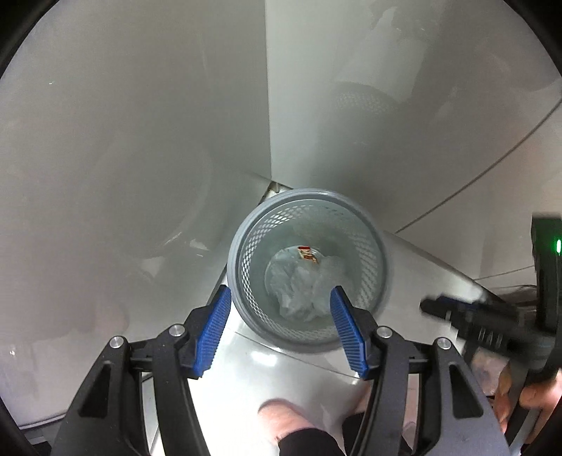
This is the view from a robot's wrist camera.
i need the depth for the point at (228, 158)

0.284 m, roughly.

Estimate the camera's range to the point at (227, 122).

Estimated at 0.230 m.

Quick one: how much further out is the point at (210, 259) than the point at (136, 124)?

Roughly 0.295 m.

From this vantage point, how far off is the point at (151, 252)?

Roughly 0.206 m from the viewpoint.

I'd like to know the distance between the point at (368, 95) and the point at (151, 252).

Looks like 0.319 m.

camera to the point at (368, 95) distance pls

I'd say 0.213 m.

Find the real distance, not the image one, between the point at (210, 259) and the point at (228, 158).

Around 0.209 m.

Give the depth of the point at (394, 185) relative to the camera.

Around 0.356 m.

